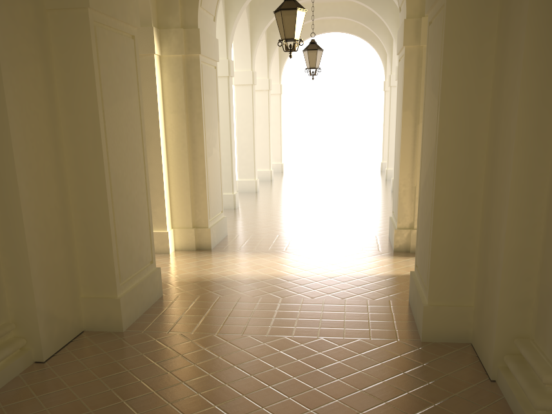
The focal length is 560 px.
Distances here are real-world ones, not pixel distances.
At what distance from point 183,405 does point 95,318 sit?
2.34m

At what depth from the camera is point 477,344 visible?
5.82 m

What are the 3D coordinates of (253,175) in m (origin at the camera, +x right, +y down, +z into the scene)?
(-0.80, -1.06, 19.97)

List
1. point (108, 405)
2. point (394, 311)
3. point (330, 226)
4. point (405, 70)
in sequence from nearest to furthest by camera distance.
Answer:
point (108, 405)
point (394, 311)
point (405, 70)
point (330, 226)

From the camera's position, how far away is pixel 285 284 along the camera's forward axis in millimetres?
8582

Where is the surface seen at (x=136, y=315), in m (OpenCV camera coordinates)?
(-1.78, 1.38, 7.08)

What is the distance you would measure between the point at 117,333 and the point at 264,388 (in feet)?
7.71

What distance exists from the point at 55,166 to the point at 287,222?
27.1 ft

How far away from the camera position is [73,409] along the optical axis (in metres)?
4.77

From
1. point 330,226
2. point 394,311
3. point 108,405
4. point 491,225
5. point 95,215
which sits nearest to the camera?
point 108,405

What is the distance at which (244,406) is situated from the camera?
4.77 metres

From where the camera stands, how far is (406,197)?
10488 millimetres

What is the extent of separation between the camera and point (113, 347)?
6.16m

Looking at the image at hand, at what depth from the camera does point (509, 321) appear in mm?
5092

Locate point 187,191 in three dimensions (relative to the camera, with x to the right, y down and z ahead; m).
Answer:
(-1.69, -0.29, 10.90)

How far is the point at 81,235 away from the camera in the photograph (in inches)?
259

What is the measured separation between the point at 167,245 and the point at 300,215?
4992mm

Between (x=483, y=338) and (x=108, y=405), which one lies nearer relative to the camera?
(x=108, y=405)

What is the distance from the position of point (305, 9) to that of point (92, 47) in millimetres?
3603

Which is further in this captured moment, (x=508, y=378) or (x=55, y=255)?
(x=55, y=255)

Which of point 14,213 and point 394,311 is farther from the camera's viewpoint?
point 394,311

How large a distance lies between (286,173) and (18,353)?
21.6 m

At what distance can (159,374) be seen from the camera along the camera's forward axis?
5455mm
